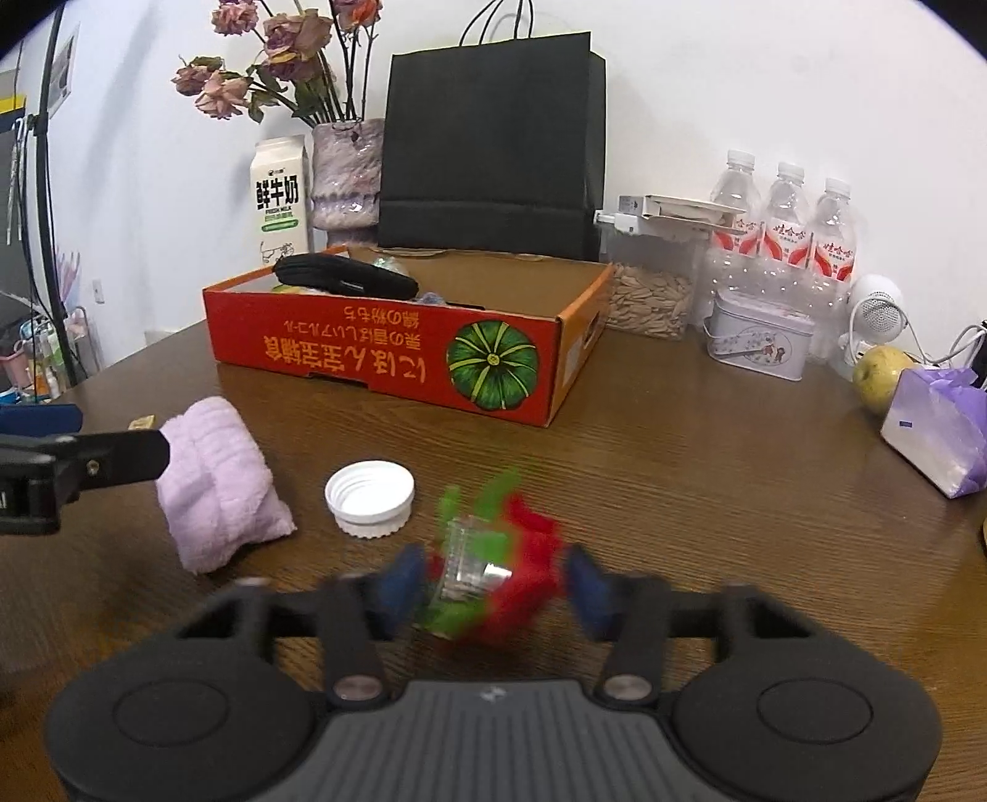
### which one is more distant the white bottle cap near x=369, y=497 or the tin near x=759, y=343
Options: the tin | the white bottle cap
the tin

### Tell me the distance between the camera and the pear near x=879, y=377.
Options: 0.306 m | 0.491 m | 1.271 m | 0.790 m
0.306 m

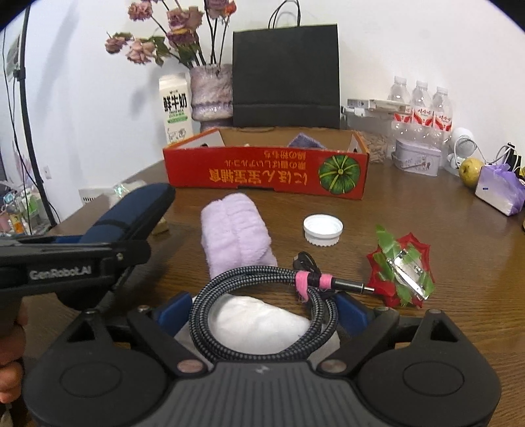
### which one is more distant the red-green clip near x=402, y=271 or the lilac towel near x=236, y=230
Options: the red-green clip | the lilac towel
the lilac towel

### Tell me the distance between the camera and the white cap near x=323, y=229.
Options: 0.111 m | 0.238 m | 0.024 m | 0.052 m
0.238 m

